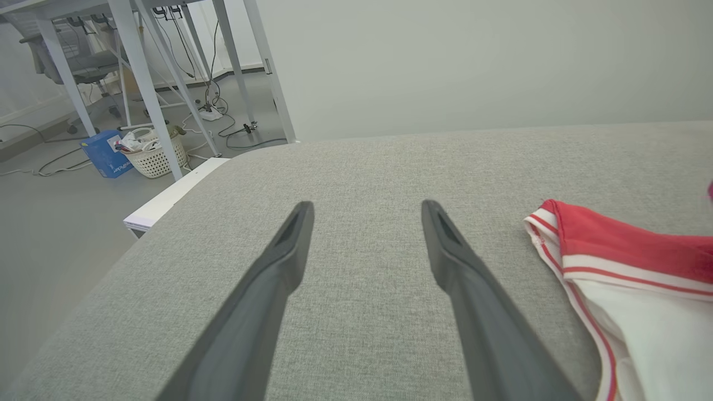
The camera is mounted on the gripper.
What distance is the basket near (152, 156) from the camera at? (in cm) Roughly is fine.
~124 centimeters
What distance is the blue box near (106, 161) from the camera at? (in cm) Roughly is fine.
~133 centimeters
What distance is the point at (255, 322) from the camera at? (in cm) Roughly is fine.
~6 centimeters
What distance is the point at (566, 213) from the camera at? (in cm) Roughly is fine.
~20 centimeters
What distance is the point at (69, 47) from the camera at? (in cm) Roughly is fine.
~189 centimeters
